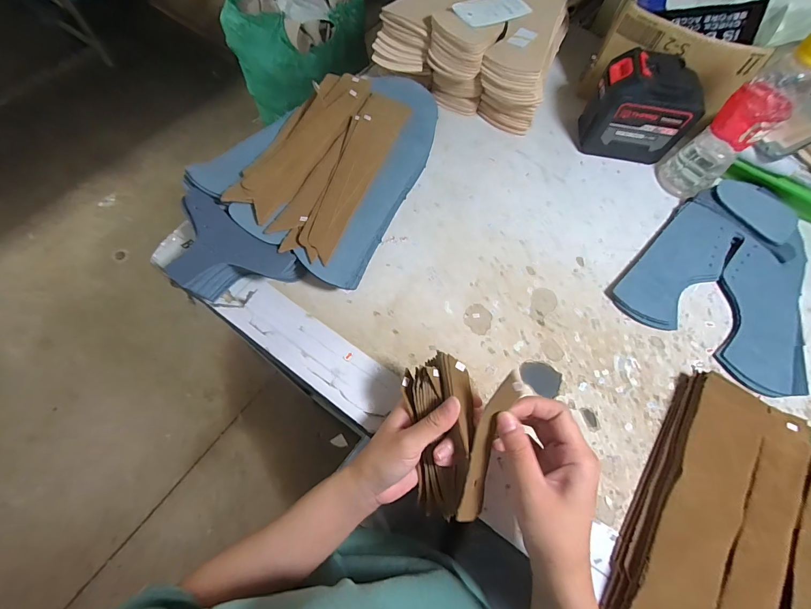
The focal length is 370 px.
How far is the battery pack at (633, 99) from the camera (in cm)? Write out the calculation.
Edges: (581, 113), (704, 113)
Physical span ≈ 15.8 cm
Span in the image = 704 − 581 = 123 px
Distance = focal length × physical span / span in the image = 370 × 15.8 / 123 = 47.5 cm
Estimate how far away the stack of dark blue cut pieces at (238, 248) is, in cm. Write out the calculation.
Edges: (185, 191), (303, 274)
Physical span ≈ 15.1 cm
Span in the image = √((303 − 185)² + (274 − 191)²) = 144 px
Distance = focal length × physical span / span in the image = 370 × 15.1 / 144 = 38.8 cm
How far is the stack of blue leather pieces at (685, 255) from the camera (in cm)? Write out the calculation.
Edges: (743, 181), (744, 387)
Physical span ≈ 23.9 cm
Span in the image = √((744 − 743)² + (387 − 181)²) = 206 px
Distance = focal length × physical span / span in the image = 370 × 23.9 / 206 = 42.9 cm
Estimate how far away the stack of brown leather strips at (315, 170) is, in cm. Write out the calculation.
Edges: (404, 104), (280, 251)
Physical span ≈ 22.1 cm
Span in the image = √((404 − 280)² + (251 − 104)²) = 192 px
Distance = focal length × physical span / span in the image = 370 × 22.1 / 192 = 42.6 cm
